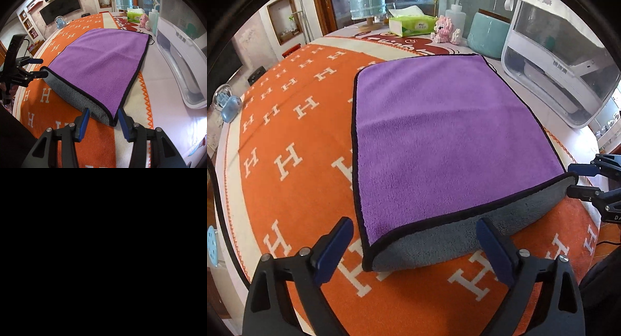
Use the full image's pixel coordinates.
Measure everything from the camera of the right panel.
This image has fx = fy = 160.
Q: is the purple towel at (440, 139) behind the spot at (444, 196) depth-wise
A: Yes.
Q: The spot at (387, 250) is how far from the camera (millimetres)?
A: 113 millimetres.
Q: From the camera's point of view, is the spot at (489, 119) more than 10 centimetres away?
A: Yes.
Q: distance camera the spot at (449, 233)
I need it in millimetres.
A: 122 millimetres.
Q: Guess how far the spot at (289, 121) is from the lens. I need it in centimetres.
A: 20.2 centimetres.
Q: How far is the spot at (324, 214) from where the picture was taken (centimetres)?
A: 14.6 centimetres.
